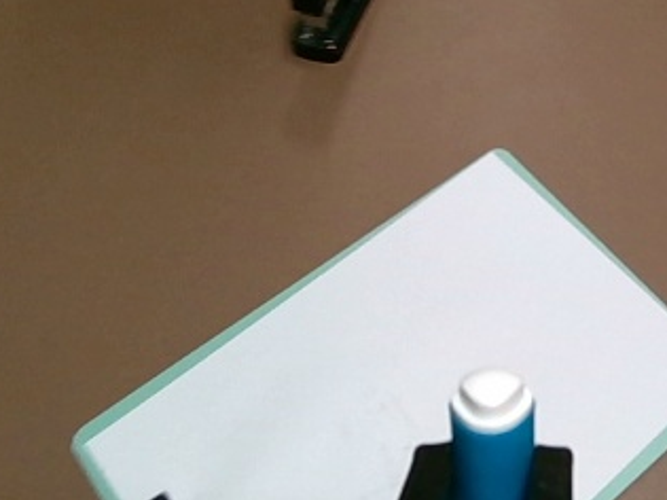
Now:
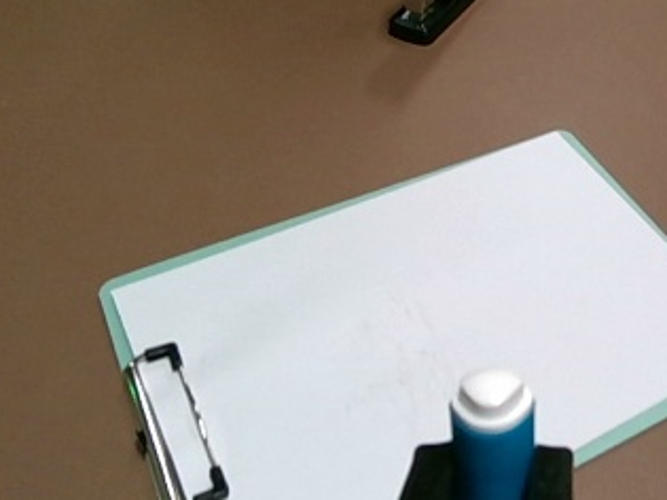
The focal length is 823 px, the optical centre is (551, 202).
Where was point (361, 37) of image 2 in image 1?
[265, 62]
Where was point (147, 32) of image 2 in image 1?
[33, 104]
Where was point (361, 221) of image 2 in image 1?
[315, 305]
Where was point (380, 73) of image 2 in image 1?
[296, 109]
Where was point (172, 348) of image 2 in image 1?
[164, 498]
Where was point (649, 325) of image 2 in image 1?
[616, 369]
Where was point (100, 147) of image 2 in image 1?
[24, 266]
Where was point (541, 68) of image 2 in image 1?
[463, 70]
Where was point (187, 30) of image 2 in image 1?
[76, 92]
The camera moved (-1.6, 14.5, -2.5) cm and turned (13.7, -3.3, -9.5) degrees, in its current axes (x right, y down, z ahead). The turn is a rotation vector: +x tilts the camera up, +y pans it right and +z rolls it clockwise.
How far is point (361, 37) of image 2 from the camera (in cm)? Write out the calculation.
Match in image 1: (265, 62)
Lens distortion: small
With the camera's turn undone = (265, 62) rotated by (-13.7, 3.3, 9.5) degrees = (332, 220)
Shift in y = 220 - 37 = 183 px
Pixels from centre = 220 - 202 = 18 px
Depth = (focal length · move down - pixels from centre · move ahead) / shift = (823 · 14.5 - 18 · (-2.5)) / 183 = (11933.5 - (-45)) / 183 = 11978.5 / 183 = 65.5 cm
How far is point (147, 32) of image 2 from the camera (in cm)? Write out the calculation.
Match in image 1: (33, 104)
Lens distortion: small
With the camera's turn undone = (33, 104) rotated by (-13.7, 3.3, 9.5) degrees = (108, 224)
Shift in y = 224 - 32 = 192 px
Pixels from centre = 224 - 202 = 22 px
Depth = (focal length · move down - pixels from centre · move ahead) / shift = (823 · 14.5 - 22 · (-2.5)) / 192 = (11933.5 - (-55)) / 192 = 11988.5 / 192 = 62.4 cm
